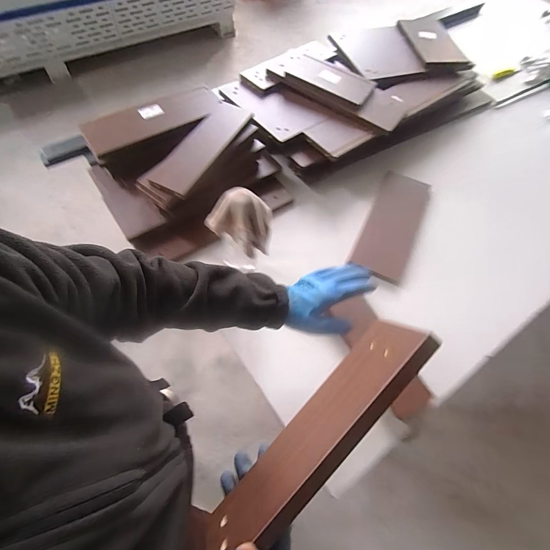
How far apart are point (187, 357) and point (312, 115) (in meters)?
1.250

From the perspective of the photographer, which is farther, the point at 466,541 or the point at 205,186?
the point at 466,541

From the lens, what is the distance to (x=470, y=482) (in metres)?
1.295

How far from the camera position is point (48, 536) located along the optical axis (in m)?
0.164

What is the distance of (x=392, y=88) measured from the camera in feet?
3.667

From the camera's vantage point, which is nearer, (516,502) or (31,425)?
(31,425)

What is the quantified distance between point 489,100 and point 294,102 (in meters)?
0.903

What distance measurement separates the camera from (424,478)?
4.359 feet

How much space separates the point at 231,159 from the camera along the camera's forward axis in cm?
83.0

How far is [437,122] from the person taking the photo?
1225mm

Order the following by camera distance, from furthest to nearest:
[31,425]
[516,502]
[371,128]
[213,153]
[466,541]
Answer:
[516,502] > [466,541] > [371,128] > [213,153] > [31,425]

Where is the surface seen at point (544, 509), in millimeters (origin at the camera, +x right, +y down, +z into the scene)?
(1180, 1044, 1365)

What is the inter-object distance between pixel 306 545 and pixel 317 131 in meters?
1.662

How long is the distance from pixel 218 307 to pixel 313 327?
14.9 centimetres

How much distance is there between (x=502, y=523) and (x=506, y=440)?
1.244 ft

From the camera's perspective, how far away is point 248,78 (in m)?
1.052

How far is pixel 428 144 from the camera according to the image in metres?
1.144

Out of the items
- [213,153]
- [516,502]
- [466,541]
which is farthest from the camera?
[516,502]

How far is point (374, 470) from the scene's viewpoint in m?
1.372

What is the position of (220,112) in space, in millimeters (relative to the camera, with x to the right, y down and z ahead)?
(-163, -461, 869)

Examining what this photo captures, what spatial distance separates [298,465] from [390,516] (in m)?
1.404

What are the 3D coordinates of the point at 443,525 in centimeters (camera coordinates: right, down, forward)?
(69.8, 105.6, 125.6)

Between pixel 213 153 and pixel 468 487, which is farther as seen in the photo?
pixel 468 487
